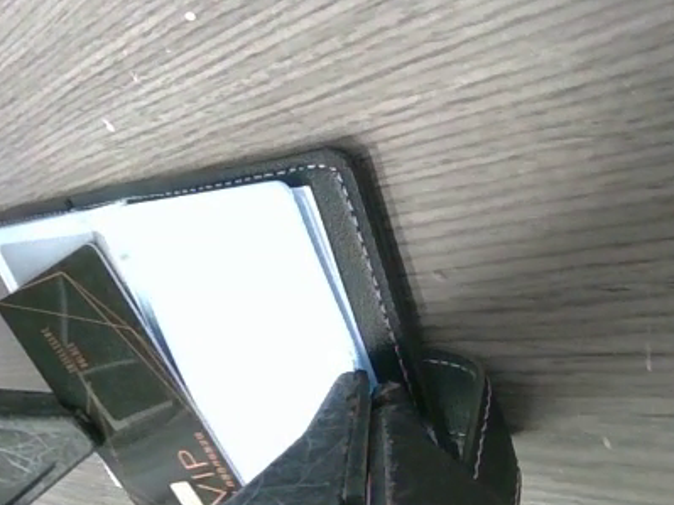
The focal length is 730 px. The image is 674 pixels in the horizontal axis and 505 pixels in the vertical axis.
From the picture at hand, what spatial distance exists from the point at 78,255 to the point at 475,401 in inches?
4.57

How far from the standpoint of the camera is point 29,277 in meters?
0.219

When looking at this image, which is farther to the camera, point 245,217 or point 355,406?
point 245,217

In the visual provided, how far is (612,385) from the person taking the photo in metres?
0.116

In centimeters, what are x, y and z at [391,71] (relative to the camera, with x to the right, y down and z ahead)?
(0.9, -2.9, 12.0)

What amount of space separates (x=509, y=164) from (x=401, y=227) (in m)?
0.026

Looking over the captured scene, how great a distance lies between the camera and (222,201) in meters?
0.153

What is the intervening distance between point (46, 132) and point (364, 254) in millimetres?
106

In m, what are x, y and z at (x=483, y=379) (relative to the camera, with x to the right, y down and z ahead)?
(0.027, 0.023, 0.131)

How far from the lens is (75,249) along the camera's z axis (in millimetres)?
198

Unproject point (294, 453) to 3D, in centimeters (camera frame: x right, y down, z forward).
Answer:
(-0.6, 2.8, 9.9)

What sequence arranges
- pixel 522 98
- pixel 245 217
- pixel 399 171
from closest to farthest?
1. pixel 522 98
2. pixel 399 171
3. pixel 245 217

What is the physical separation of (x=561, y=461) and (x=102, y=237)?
0.404ft

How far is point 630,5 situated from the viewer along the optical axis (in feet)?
0.302

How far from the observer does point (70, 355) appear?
8.21 inches

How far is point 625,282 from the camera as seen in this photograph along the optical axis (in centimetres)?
10.7

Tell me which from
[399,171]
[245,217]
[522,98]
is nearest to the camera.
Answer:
[522,98]

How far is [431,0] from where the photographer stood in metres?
0.110

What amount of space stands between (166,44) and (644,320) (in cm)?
10.6

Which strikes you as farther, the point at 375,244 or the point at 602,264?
the point at 375,244

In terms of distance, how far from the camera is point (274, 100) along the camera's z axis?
0.140 meters

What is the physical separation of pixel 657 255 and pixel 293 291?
0.238 feet
